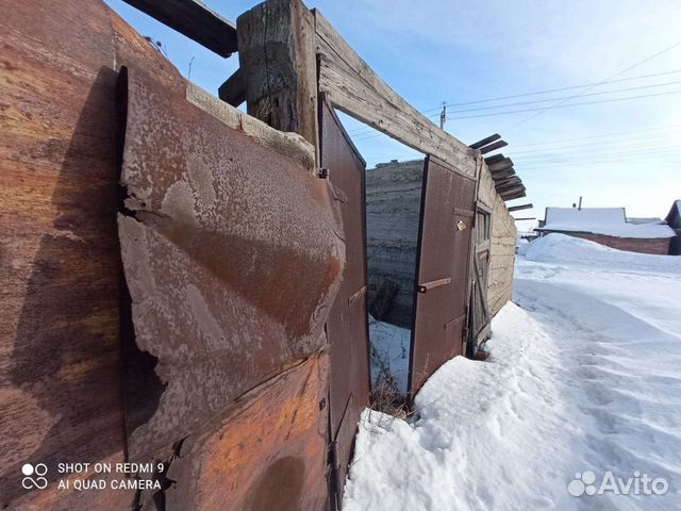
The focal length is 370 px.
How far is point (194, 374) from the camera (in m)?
0.936
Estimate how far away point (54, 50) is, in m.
0.850
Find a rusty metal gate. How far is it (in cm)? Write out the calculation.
Pixel: (346, 299)
Endpoints: (324, 101), (336, 504)
Size in the image = sqrt((336 - 324)^2 + (504 - 101)^2) = 403 px
Physical size ≈ 231.2 cm
Distance from the camera = focal length * physical size / size in the image = 370 * 231.2 / 403 = 212.3 cm
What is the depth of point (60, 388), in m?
0.864
